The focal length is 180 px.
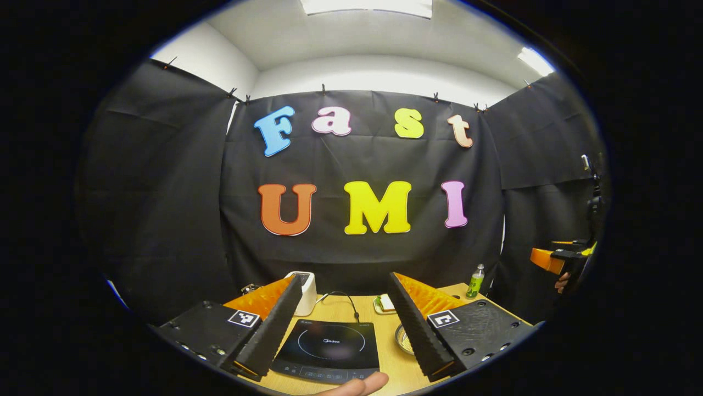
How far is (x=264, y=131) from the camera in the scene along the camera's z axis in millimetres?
907

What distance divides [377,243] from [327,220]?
11.63 inches

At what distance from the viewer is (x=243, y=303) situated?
8.0 cm

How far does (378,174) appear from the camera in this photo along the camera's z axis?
92.6cm

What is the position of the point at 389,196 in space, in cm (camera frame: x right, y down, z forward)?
(21.3, -2.7, 92.1)

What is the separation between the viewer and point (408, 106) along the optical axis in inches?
38.22

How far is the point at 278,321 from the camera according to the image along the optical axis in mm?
76

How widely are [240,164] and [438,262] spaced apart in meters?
1.366

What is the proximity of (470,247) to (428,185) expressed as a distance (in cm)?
56.4

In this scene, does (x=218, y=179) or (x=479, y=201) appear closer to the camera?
(x=218, y=179)

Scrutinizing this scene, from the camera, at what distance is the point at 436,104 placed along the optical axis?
98.9cm

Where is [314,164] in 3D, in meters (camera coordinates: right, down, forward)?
(-0.186, -0.220, 0.920)

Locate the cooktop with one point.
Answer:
(329, 343)

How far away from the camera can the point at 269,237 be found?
87.7 centimetres

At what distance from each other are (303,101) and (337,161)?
0.534m

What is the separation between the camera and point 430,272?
2.924 ft

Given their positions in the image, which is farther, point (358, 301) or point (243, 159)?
point (243, 159)
